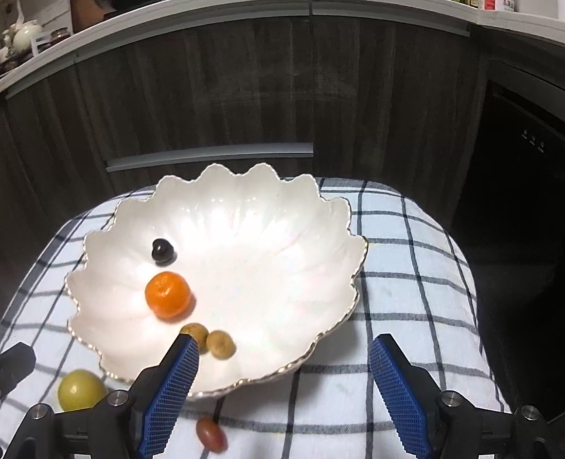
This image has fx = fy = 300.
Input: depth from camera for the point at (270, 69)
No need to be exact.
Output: 0.59 metres
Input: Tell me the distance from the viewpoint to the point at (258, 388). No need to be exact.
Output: 0.22 metres
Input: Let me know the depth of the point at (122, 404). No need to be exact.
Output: 0.07 metres
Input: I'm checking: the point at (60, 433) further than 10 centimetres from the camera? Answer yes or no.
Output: no
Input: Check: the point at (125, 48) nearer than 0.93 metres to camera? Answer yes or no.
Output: yes
